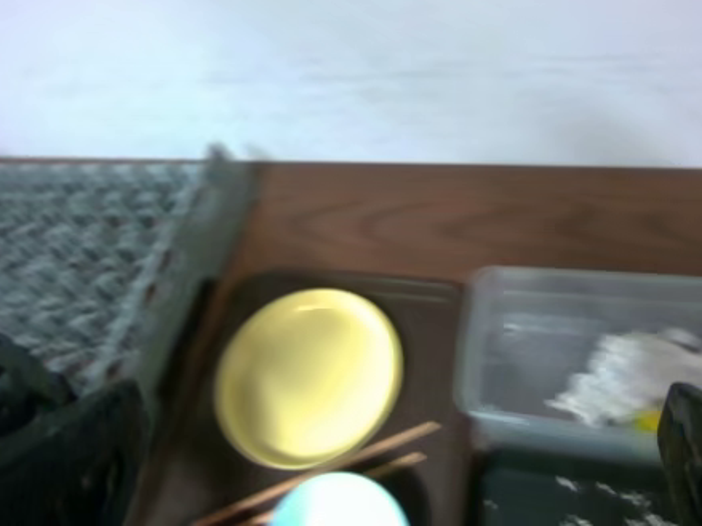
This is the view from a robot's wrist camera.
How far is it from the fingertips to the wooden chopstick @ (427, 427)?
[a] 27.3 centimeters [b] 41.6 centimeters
b
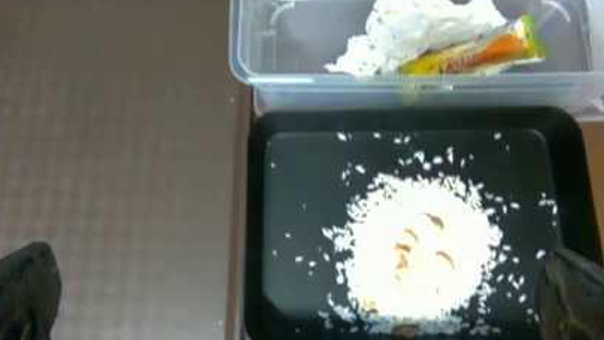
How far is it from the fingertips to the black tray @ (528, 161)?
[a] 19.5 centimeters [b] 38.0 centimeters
b
